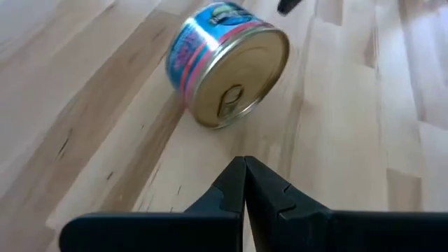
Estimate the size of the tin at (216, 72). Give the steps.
Real size ≈ 7.1 cm
Edges: (192, 112), (253, 15)
Size in the image = √((253 − 192)² + (112 − 15)²) = 115 px
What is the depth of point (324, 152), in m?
0.197
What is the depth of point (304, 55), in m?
0.258
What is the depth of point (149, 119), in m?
0.187
